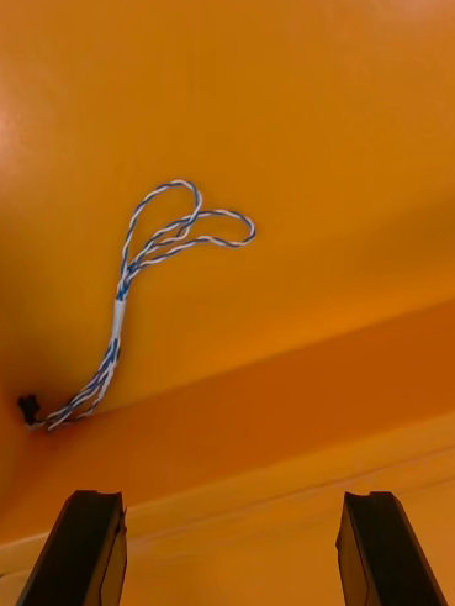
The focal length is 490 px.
Of point (33, 219) and point (434, 548), nearest the camera position is point (33, 219).
Of point (157, 414) and point (229, 584), nearest the camera position is point (157, 414).
From the viewpoint of this photo, point (396, 301) is nine inches away.
Looking through the camera, point (409, 348) is about eight inches away.
The camera sees point (401, 310) at a depth of nine inches.
